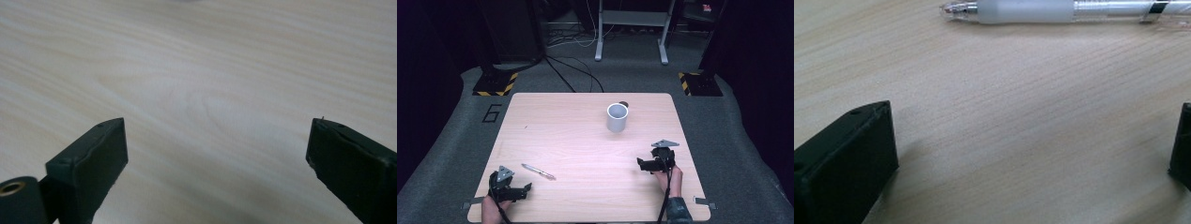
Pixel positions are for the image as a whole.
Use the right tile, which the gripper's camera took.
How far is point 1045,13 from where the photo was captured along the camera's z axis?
0.379ft

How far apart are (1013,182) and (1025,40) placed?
2.34 inches

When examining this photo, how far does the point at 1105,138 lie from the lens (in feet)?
0.330

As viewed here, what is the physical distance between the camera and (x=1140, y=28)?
119 millimetres

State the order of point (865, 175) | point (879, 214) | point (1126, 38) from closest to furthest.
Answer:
point (865, 175) → point (879, 214) → point (1126, 38)

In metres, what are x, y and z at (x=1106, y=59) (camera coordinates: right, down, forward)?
(0.047, -0.021, 0.114)

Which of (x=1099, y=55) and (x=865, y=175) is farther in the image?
(x=1099, y=55)

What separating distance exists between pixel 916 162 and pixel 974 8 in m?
0.066

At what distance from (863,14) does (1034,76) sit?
8.4cm

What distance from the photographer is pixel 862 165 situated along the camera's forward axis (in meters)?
0.073

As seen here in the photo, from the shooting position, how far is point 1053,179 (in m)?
0.096

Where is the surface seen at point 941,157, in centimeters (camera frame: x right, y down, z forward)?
(-1.8, 1.6, 10.2)

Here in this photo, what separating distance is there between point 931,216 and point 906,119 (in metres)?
0.036

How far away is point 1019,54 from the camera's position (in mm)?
117

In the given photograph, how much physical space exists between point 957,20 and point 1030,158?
0.229 ft

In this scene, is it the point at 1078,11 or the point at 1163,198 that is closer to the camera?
the point at 1163,198

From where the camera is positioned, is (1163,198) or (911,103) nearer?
(1163,198)

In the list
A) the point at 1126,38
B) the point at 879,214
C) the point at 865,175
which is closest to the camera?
the point at 865,175

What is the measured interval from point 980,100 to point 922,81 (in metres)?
0.025

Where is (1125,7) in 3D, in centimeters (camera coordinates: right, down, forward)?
(5.5, -4.3, 11.2)

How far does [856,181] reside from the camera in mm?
72

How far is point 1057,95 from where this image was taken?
0.356ft

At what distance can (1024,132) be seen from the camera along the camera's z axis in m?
0.104
